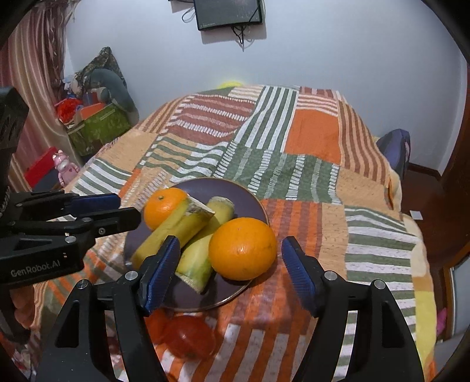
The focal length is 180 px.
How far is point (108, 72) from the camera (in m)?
0.973
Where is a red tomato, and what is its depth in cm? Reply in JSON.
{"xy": [188, 337], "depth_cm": 10.8}
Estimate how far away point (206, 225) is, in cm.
19.5
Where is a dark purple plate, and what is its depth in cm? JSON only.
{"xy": [221, 291], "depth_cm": 16.4}
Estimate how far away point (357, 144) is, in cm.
33.1
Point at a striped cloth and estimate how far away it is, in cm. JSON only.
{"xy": [299, 147], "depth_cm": 32.3}
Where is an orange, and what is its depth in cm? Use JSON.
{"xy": [243, 246], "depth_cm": 14.7}
